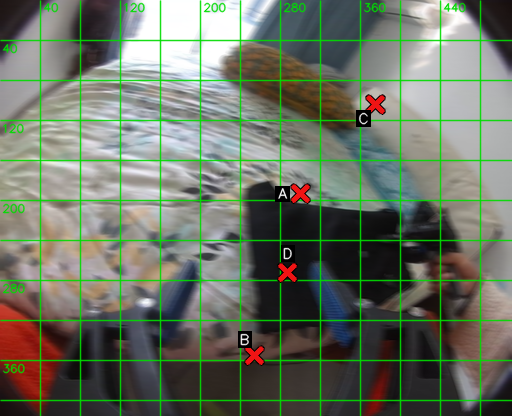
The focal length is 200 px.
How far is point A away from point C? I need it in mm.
They're about 1499 millimeters apart.
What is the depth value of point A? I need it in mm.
Point A sits about 500 millimeters away.
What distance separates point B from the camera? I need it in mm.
Estimated at 216 millimeters.
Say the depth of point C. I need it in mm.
1273 millimeters, roughly.
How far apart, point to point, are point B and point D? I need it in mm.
I'd say 129 millimeters.
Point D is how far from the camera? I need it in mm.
It's roughly 266 millimeters from the lens.
